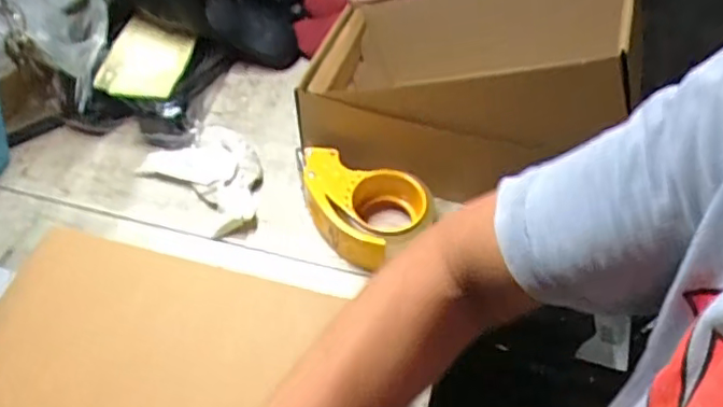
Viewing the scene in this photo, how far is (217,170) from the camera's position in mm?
731

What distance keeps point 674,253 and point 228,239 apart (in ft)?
1.654

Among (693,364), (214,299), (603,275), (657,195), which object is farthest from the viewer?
(214,299)

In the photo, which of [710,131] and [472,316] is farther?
[472,316]

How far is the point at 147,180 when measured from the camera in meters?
0.726

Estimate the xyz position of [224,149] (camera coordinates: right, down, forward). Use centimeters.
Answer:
(-16.2, -6.4, 74.8)

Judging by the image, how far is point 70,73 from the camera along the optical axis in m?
0.704

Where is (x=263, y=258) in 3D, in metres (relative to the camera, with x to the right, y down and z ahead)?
(-0.105, 0.059, 0.674)

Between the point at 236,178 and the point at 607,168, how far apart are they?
0.508 metres

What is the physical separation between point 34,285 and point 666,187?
0.456 m

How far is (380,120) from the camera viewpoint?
2.153 feet

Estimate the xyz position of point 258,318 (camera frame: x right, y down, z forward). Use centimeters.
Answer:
(-8.1, 9.0, 49.7)

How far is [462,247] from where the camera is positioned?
1.099 feet

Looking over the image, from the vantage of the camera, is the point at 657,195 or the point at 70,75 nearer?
the point at 657,195

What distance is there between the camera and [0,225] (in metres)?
0.688

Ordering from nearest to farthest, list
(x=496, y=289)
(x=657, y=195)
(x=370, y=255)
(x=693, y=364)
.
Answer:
(x=693, y=364), (x=657, y=195), (x=496, y=289), (x=370, y=255)

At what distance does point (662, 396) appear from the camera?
231 mm

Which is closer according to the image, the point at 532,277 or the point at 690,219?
the point at 690,219

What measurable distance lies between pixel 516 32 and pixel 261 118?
0.337m

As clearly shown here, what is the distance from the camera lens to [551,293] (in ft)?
0.976

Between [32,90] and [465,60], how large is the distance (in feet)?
1.754

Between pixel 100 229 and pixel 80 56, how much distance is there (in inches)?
7.52

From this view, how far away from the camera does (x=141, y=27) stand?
2.543 feet
